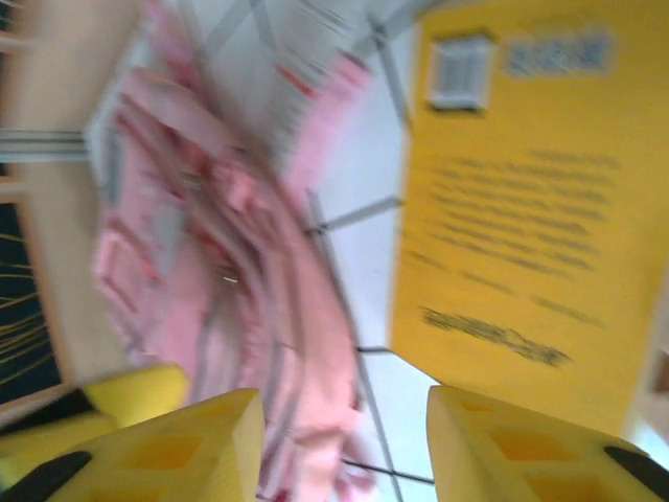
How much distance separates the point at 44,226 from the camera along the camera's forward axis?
687mm

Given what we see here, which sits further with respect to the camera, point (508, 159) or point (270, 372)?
point (270, 372)

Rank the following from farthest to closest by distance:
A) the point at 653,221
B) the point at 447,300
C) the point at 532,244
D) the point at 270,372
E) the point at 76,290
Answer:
1. the point at 76,290
2. the point at 270,372
3. the point at 447,300
4. the point at 532,244
5. the point at 653,221

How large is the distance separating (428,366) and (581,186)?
0.450ft

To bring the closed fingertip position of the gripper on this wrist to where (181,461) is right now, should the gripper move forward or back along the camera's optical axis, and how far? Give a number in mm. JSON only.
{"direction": "back", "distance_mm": 29}

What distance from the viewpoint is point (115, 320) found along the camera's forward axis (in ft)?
1.820

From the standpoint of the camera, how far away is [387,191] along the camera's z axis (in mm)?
275

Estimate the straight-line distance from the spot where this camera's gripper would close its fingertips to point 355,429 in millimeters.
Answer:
274

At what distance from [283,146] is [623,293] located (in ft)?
0.815

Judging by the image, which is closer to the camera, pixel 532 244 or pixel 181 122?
pixel 532 244

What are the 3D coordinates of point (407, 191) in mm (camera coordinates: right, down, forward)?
(44, -38, 249)

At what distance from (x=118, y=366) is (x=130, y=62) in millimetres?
500

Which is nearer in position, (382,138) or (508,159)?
(508,159)

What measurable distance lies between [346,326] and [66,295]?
0.593m

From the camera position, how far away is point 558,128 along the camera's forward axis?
17.3cm

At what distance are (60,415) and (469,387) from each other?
23.3 centimetres

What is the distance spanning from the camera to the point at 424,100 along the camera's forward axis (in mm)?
229

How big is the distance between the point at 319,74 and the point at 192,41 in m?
0.189

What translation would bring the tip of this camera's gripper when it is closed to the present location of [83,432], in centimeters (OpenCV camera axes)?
(-10.4, 3.8, 7.3)

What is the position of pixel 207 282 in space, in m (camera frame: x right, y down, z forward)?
(-0.104, 0.023, 0.340)

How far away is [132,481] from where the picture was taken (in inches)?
2.30

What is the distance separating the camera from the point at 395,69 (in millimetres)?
252

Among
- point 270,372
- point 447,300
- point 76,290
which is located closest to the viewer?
point 447,300

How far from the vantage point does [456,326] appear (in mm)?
232

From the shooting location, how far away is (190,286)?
1.179 feet

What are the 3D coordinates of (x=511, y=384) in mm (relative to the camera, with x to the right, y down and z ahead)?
(90, 66, 209)

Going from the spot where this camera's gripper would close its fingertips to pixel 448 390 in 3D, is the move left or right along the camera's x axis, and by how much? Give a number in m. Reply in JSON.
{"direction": "right", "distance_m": 0.022}
